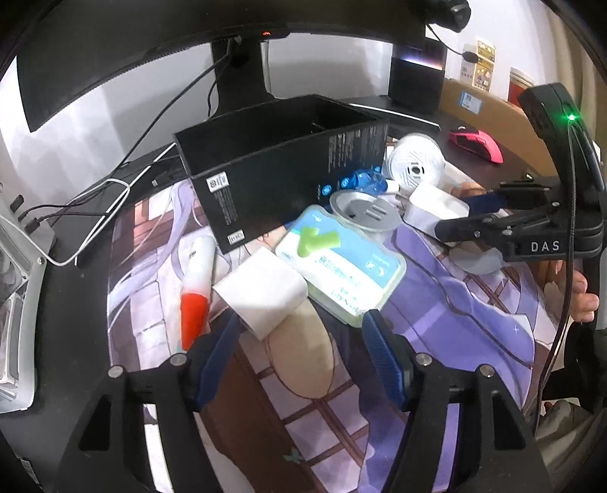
Operator: What's the depth of the pink mouse at (478, 143) in this frame?
(A) 86.6 cm
(B) 29.3 cm
(C) 148.8 cm
(D) 50.4 cm
Robot: (B)
Operator: closer to camera: the black speaker at (417, 80) or the open black box at (281, 167)?
(A) the black speaker
(B) the open black box
Robot: (B)
Operator: I'd like the distance from the camera to the monitor stand at (239, 75).
(A) 44.1 cm
(B) 62.0 cm
(C) 31.4 cm
Robot: (C)
Operator: Could you tell me how far apart the white charger block at (261, 293) and the pink mouse at (478, 143) really are?
(A) 24.5 cm
(B) 77.1 cm
(C) 43.4 cm
Robot: (C)
Operator: Given the green-blue case at (342, 265) and the grey USB hub at (364, 210), return the one farther from the camera.
(A) the grey USB hub
(B) the green-blue case
Robot: (A)
Operator: Tell me if the white-orange tube at (195, 280) is nearer to the camera than 8 cm.
(A) No
(B) Yes
Robot: (A)
Operator: distance from the monitor stand at (239, 75) to the open black box at (281, 167)?
(A) 7.4 cm
(B) 31.4 cm
(C) 64.8 cm
(D) 15.2 cm
Robot: (B)
Operator: Distance of the white charger block at (261, 293) from the lens?
(A) 20.6 cm
(B) 13.0 cm
Robot: (B)
